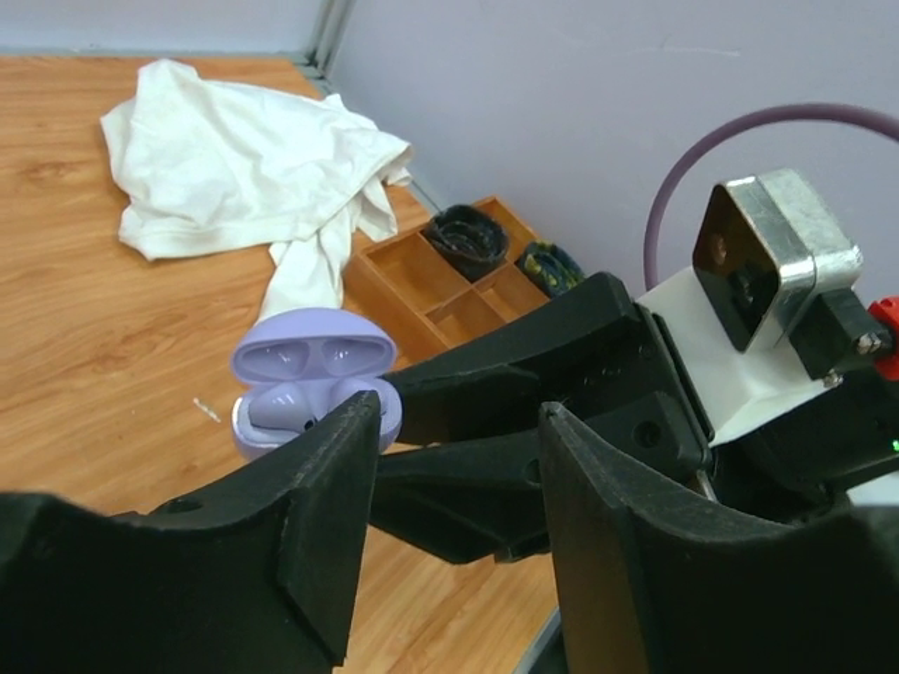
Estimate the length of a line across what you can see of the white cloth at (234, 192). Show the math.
Actual size ≈ 27.3 cm
Edge pixels: (111, 167), (396, 227)
Size in the image = √((396 − 111)² + (227 − 167)²) = 291 px
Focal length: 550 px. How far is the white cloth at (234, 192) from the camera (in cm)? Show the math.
Distance from the camera = focal length × actual size ÷ size in the image = 550 × 27.3 ÷ 291 = 51.6 cm
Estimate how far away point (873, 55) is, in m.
0.465
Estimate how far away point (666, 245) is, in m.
0.628
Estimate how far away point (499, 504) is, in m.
0.182
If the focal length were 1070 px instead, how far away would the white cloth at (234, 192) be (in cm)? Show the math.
Distance from the camera = focal length × actual size ÷ size in the image = 1070 × 27.3 ÷ 291 = 100.4 cm
